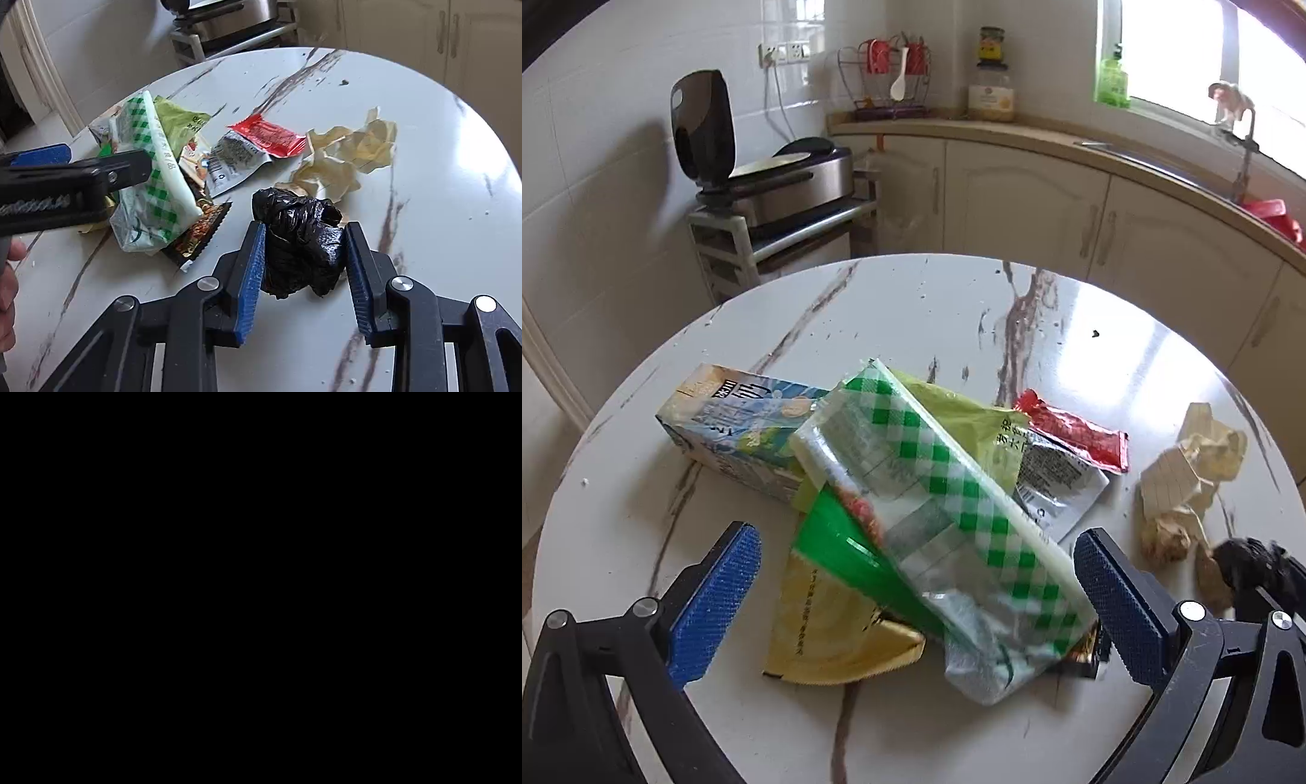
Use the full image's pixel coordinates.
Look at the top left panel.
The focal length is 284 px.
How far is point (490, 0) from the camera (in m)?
0.527
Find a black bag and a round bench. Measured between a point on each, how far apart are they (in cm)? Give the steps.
Black bag: pixel (300, 240), depth ≈ 11.4 cm
Round bench: pixel (465, 185), depth ≈ 17.6 cm
Gap in the image plane ≈ 11.7 cm
Depth gap = 17.6 - 11.4 = 6.2 cm
Distance = sqrt(gap in the image plane^2 + depth gap^2) = sqrt(11.7^2 + 6.2^2) = 13.2 cm
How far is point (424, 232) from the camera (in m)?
0.157
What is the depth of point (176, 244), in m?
0.167
